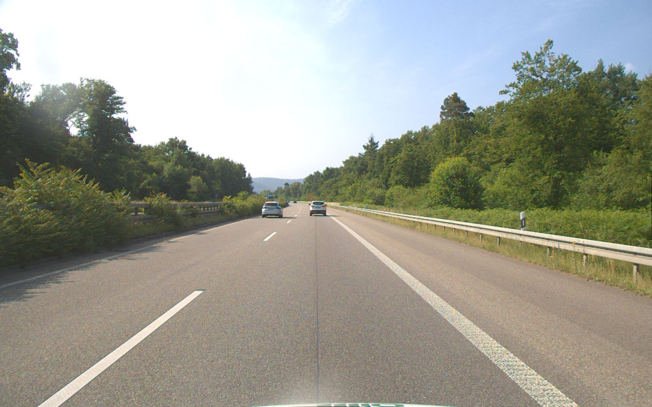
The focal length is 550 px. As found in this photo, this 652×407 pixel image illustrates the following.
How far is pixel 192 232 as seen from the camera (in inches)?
1033

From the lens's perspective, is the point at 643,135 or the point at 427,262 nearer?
the point at 427,262

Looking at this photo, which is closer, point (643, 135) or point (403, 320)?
point (403, 320)

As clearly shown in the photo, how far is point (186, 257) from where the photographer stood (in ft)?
48.5

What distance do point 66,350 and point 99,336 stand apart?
0.51 metres

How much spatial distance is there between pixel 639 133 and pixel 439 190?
66.2 feet

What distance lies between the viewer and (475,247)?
19352 millimetres

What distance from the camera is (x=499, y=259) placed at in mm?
15282

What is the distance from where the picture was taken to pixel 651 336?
21.5 feet

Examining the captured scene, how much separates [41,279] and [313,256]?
7175mm

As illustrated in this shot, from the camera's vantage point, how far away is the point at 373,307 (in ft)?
26.5

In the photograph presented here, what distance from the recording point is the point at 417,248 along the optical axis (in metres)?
18.8

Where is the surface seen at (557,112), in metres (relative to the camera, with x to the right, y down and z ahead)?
(16.98, -6.29, 41.14)

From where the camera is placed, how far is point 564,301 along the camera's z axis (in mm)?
8832

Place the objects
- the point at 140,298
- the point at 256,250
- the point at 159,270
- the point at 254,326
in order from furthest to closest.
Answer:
the point at 256,250, the point at 159,270, the point at 140,298, the point at 254,326

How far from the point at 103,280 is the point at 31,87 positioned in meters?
66.6

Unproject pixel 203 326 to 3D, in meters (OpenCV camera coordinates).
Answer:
(-1.58, 1.48, 6.75)

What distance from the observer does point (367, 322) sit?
717cm

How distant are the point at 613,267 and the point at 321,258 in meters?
7.18

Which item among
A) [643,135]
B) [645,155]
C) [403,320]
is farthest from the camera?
[643,135]

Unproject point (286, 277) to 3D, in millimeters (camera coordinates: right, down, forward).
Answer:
(-906, 1504, 11142)

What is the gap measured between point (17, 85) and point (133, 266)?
65.1 metres

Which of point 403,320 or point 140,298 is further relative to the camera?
point 140,298
